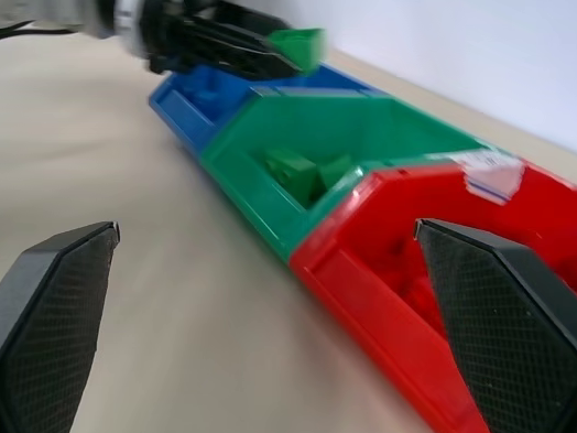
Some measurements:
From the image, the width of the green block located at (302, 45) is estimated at 21 mm.
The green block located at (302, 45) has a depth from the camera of 260 mm.
